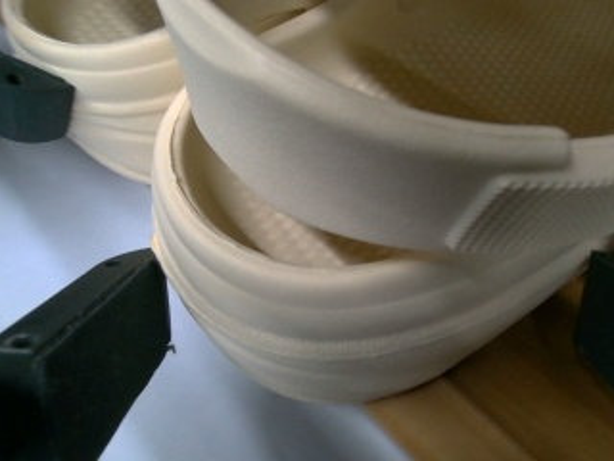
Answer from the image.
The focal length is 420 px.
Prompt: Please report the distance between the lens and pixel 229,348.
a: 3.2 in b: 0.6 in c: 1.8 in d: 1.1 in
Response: a

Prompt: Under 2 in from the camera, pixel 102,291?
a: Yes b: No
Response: b

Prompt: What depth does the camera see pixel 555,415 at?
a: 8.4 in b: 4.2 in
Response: b

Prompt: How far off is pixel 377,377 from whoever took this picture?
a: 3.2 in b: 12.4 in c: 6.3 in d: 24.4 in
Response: a

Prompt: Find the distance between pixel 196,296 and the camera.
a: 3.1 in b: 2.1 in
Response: a

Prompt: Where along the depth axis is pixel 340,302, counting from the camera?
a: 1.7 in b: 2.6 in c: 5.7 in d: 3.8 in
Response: b

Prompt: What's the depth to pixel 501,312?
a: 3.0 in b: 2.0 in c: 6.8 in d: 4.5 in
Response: a

